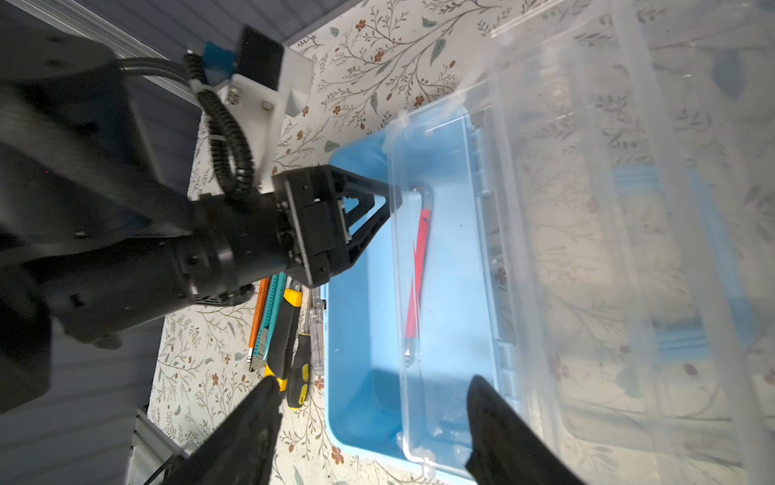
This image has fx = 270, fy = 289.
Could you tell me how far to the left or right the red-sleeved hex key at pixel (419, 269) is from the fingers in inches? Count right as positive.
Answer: 2.0
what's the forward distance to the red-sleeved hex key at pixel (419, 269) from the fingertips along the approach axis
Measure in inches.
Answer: 7.2
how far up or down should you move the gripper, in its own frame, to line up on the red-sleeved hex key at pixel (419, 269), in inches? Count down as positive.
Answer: 2.9
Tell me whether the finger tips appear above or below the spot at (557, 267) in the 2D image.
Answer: below
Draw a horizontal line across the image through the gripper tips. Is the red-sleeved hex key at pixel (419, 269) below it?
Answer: no
